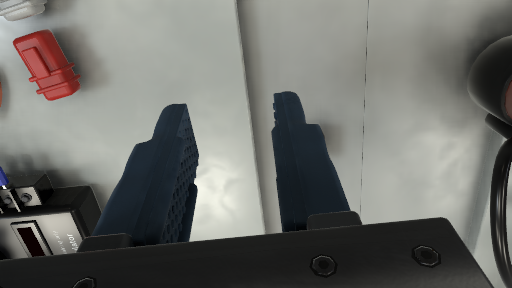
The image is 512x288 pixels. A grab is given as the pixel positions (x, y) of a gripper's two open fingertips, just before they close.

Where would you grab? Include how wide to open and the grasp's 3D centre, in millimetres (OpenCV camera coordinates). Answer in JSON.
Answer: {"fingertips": [[26, 73], [85, 51]], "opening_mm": 45, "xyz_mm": [-134, -54, 229]}

